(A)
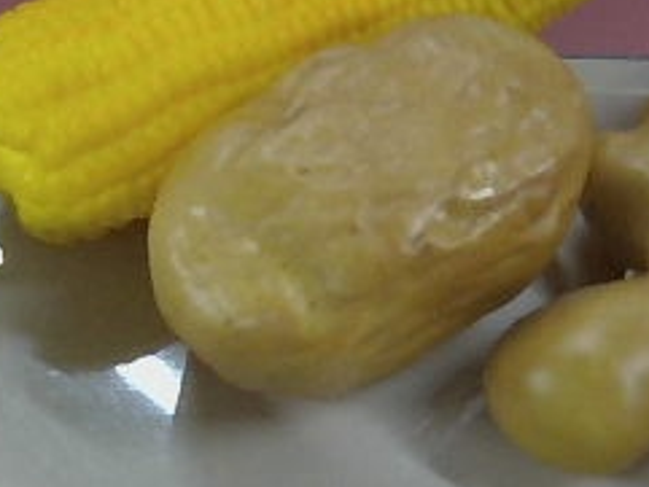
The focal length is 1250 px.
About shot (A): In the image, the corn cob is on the left.
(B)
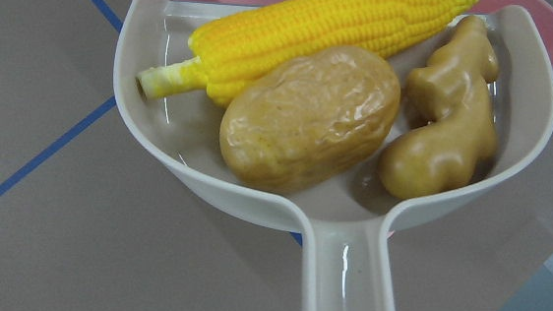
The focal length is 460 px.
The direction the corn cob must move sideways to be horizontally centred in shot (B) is left.
